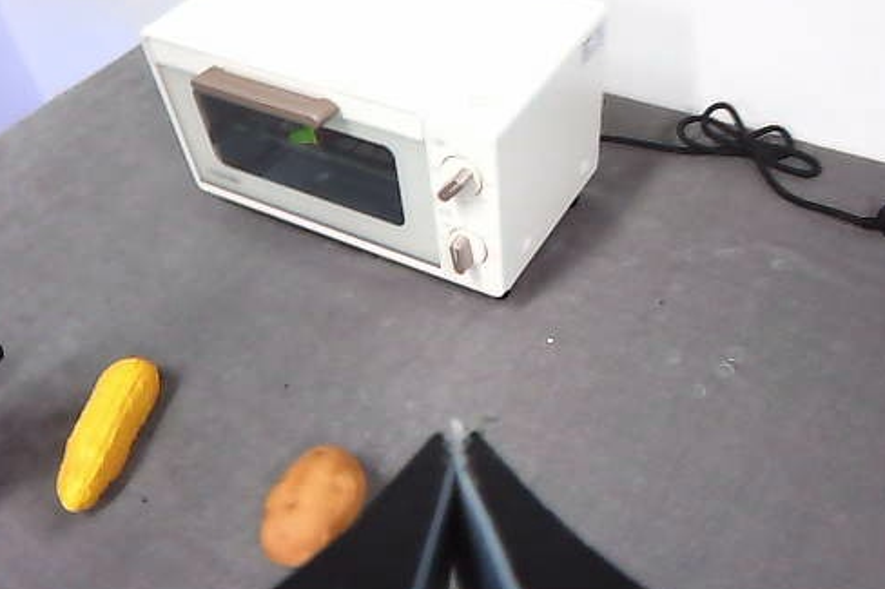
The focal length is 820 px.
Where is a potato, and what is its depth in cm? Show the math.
Pixel: (312, 501)
Endpoints: (263, 553), (358, 458)
Size in pixels = sqrt((358 - 263)^2 + (553 - 458)^2) = 134 px
True size ≈ 9.0 cm
Distance from the camera = focal length * true size / size in pixels = 820 * 9.0 / 134 = 55.1 cm
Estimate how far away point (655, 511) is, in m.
0.596
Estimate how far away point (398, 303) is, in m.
0.753
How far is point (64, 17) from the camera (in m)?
1.432
